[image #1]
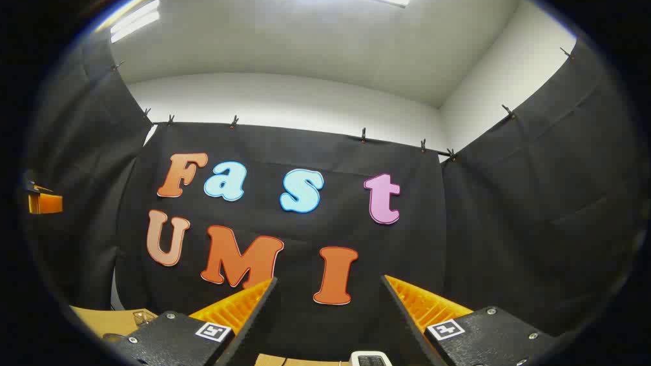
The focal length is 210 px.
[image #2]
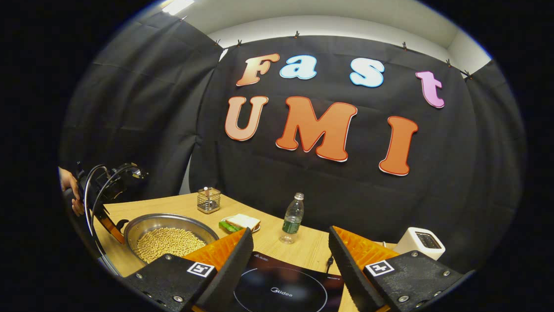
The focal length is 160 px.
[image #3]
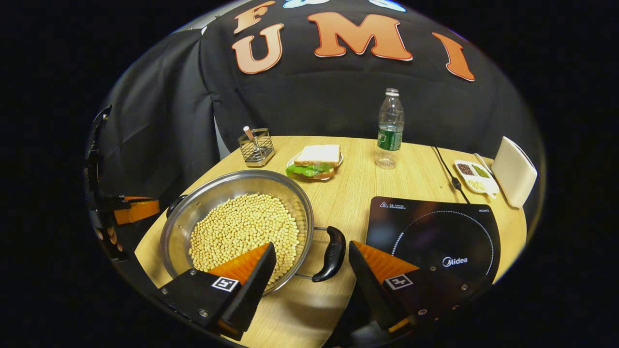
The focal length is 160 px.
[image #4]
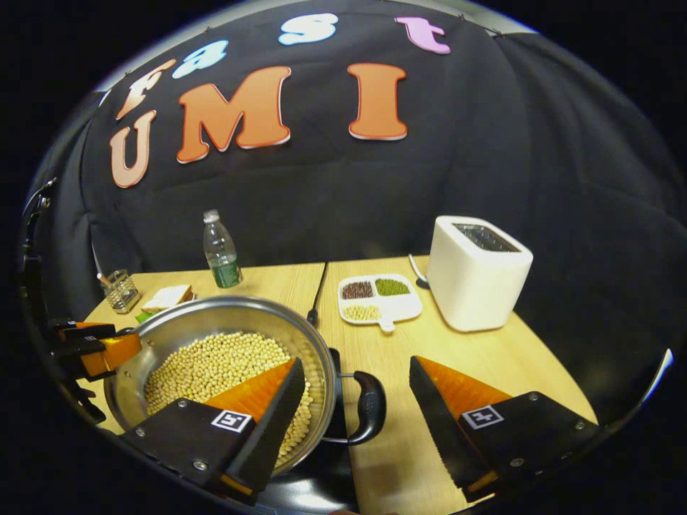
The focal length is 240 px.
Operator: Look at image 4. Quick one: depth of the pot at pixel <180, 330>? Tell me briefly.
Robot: 247 mm or so.
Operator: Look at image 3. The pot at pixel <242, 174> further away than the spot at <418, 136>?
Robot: no
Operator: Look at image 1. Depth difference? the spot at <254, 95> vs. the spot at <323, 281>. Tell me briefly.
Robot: 1396 mm behind.
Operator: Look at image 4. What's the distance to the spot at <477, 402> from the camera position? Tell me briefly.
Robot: Approximately 69 mm.
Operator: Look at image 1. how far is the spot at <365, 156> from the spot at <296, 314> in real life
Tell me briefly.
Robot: Around 900 mm, point to point.
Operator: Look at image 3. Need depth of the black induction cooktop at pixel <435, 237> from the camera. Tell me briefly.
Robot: Close to 146 mm.
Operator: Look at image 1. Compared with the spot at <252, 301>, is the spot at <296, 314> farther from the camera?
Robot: yes
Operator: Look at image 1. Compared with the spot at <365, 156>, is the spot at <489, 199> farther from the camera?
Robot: no
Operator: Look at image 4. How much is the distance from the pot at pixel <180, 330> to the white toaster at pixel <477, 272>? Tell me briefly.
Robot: Close to 413 mm.
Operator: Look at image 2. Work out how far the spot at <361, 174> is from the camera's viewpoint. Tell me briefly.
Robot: Approximately 611 mm.
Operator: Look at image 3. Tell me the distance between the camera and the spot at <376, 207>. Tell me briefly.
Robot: 221 mm or so.
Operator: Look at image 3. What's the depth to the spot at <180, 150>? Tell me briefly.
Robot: 600 mm, roughly.
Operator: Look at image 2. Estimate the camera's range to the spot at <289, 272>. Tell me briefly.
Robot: Roughly 282 mm from the viewpoint.
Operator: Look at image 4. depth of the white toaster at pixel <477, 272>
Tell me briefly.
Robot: It's roughly 256 mm from the lens.
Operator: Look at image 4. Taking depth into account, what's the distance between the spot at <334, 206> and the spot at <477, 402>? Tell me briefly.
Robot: Estimated: 582 mm.
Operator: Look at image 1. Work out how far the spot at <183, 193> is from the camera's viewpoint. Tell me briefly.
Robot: 831 mm, roughly.
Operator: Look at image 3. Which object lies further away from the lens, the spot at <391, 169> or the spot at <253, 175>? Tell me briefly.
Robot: The spot at <391, 169>, by depth.
